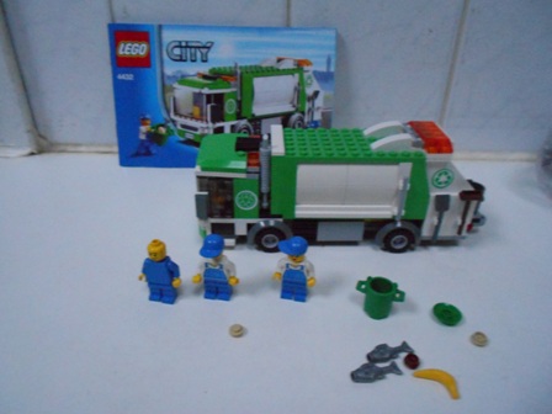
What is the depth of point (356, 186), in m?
0.264
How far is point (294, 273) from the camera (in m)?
0.235
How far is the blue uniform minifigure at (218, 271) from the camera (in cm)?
24.4
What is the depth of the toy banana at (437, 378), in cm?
20.3
